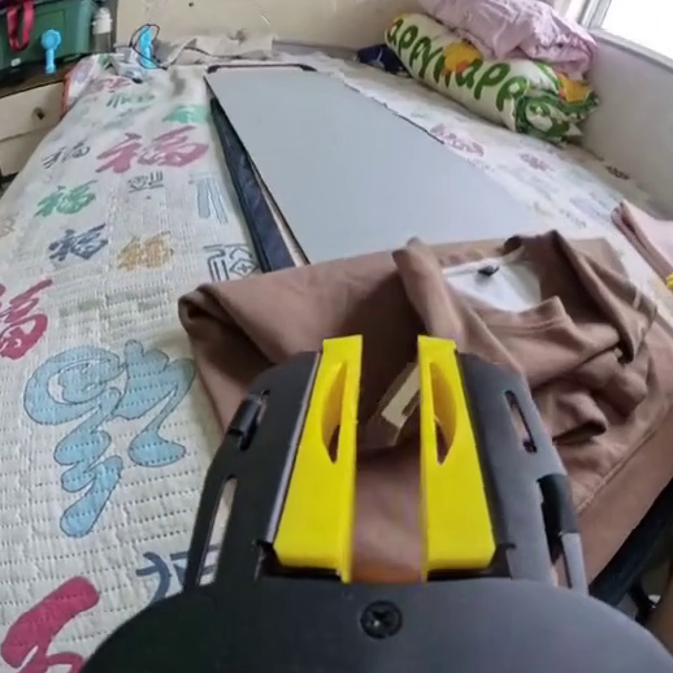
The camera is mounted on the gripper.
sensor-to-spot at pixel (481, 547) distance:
5.9 cm
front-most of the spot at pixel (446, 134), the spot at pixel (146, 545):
the spot at pixel (146, 545)
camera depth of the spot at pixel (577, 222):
73.9 cm
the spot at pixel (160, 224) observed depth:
49.5 cm
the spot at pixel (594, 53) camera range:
117.6 cm
